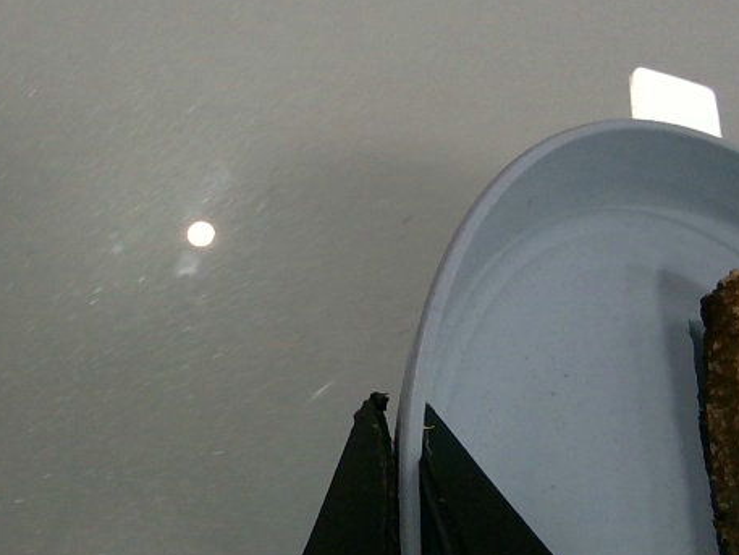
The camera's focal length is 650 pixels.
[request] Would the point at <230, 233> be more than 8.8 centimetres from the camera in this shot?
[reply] yes
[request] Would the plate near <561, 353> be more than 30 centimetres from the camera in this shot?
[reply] no
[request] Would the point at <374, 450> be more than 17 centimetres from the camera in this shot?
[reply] no
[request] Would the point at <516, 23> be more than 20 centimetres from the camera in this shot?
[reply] yes
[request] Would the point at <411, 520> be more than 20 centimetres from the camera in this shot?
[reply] no
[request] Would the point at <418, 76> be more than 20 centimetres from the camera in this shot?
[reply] yes
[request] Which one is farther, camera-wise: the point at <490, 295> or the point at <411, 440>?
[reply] the point at <490, 295>
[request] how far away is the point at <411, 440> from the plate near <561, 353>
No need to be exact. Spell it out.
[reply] seven centimetres
